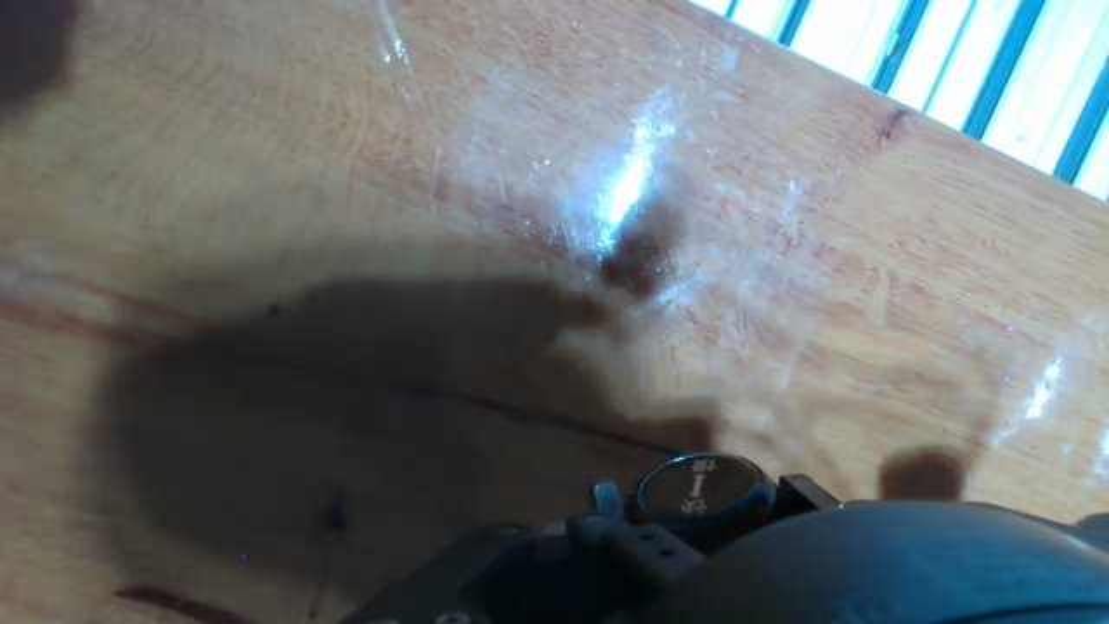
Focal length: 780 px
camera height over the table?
Approx. 12.4 inches.
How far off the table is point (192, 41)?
Approx. 0.0 inches.
